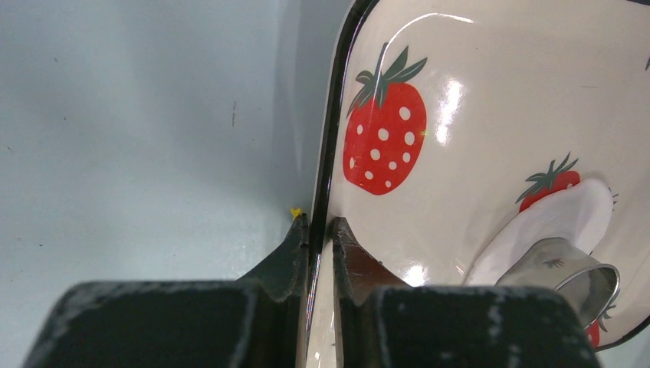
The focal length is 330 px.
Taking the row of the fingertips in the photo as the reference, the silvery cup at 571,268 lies below it.
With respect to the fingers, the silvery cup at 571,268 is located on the right.
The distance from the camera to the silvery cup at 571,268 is 191 mm.
